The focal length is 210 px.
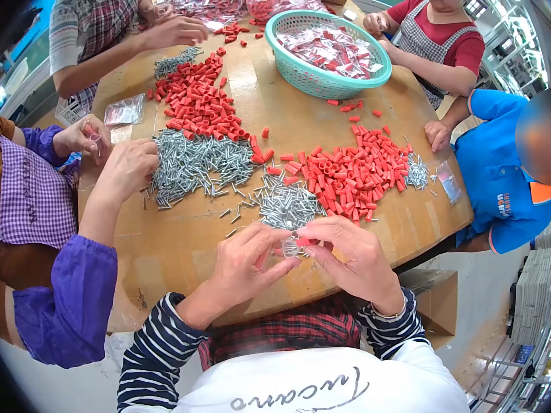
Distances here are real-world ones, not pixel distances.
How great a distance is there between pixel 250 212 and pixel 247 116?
184 mm

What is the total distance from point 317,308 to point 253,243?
230 mm

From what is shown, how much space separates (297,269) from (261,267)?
9.6cm

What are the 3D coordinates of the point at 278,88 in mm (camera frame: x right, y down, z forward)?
(2, -245, 395)

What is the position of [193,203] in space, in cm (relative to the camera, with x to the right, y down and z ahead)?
(-13.3, -0.4, 32.7)

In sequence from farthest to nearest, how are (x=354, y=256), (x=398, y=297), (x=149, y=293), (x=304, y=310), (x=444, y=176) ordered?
(x=444, y=176)
(x=304, y=310)
(x=149, y=293)
(x=398, y=297)
(x=354, y=256)

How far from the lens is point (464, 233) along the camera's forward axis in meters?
0.495

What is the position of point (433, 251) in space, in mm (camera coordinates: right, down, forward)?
(582, 170, 614)

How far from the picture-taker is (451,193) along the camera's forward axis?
0.412 m

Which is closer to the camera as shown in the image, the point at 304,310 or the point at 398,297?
the point at 398,297

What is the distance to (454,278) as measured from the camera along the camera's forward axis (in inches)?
25.95

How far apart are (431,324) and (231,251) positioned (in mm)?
1235

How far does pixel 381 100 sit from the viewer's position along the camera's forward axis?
43.9cm

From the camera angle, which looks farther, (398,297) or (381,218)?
(381,218)

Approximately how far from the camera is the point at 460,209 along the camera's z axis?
0.409 metres

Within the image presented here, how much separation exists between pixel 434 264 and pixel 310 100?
1.611m

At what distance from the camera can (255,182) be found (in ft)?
1.142

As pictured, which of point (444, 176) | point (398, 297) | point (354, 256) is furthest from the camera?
point (444, 176)

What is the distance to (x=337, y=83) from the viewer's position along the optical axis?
12.75 inches

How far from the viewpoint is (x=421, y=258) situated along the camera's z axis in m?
0.611

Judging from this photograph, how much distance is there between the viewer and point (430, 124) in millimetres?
418

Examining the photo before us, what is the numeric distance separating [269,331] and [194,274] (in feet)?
0.506
